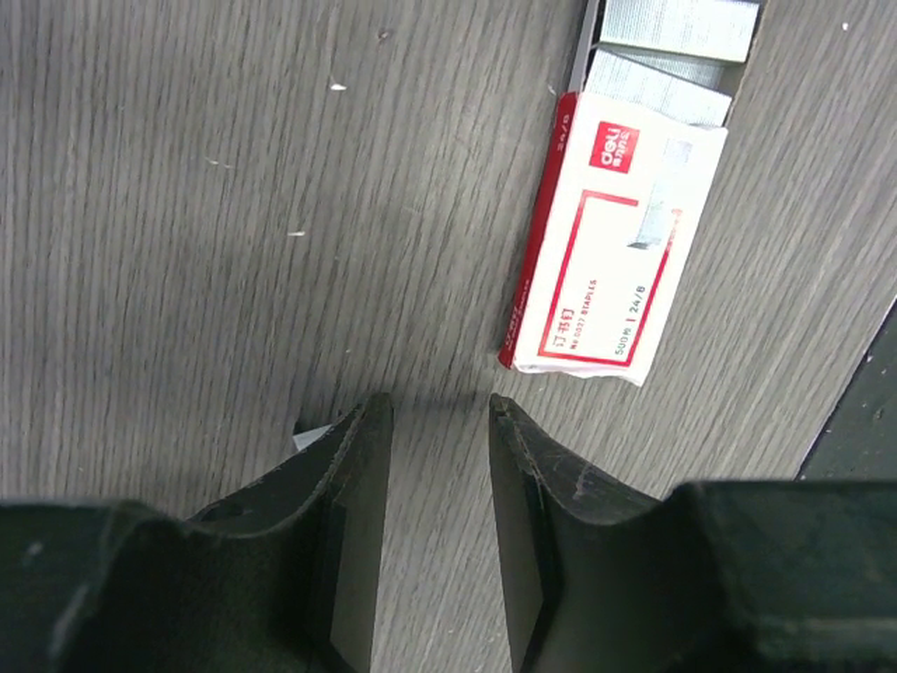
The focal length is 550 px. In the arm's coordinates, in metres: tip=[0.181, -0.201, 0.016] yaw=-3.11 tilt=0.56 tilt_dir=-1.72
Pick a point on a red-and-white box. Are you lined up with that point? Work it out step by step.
Red-and-white box: pixel (627, 175)
Where the gripper would land: (435, 399)
Offset right in the picture ~ 0.043 m
Offset up in the picture ~ 0.061 m
Picture right, in the arm's axes = (cos(yaw), sin(yaw)) = (cos(-3.11), sin(-3.11)) = (-1.000, -0.032)
Picture up, in the arm's axes = (-sin(yaw), cos(yaw)) = (0.032, -1.000)
Move = offset right * picture right + offset up * picture up = 0.043 * (-1.000, -0.032) + 0.061 * (0.032, -1.000) = (-0.041, -0.062) m
Target = tip + move = (0.181, -0.201) + (-0.041, -0.062) = (0.140, -0.263) m
Length of the move = sqrt((-0.041)**2 + (-0.062)**2) = 0.074 m
Lined up (within 0.02 m)? 0.074 >= 0.02, so no
